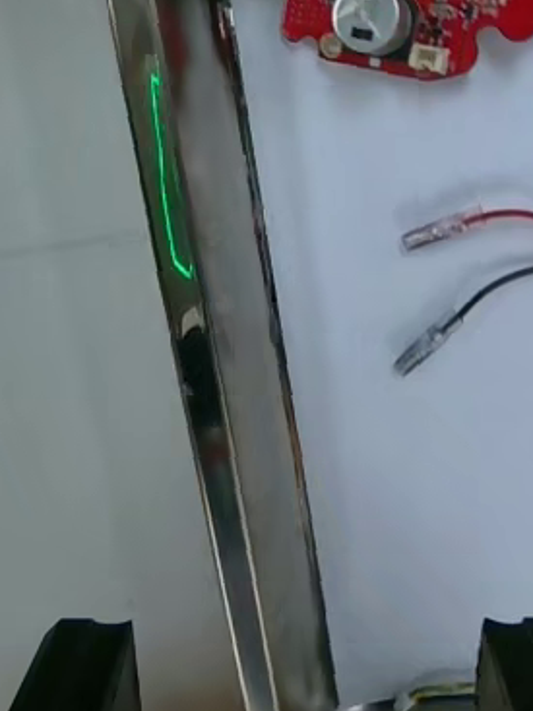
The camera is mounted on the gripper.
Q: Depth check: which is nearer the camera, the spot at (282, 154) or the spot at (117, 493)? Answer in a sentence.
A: Comparing the spot at (282, 154) and the spot at (117, 493), the smaller distance from the camera belongs to the spot at (282, 154).
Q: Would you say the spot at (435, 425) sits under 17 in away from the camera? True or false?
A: true
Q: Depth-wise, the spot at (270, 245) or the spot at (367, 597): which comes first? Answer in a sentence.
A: Looking at the spot at (270, 245) and the spot at (367, 597), the camera sits closer to the spot at (270, 245).
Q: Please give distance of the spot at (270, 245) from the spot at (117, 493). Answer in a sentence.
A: The 3D distance between the spot at (270, 245) and the spot at (117, 493) comes to 3.9 in.
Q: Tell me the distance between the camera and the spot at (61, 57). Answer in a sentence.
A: The spot at (61, 57) has a depth from the camera of 8.2 in.
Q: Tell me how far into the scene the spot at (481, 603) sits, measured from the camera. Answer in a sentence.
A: The spot at (481, 603) has a depth from the camera of 9.4 in.
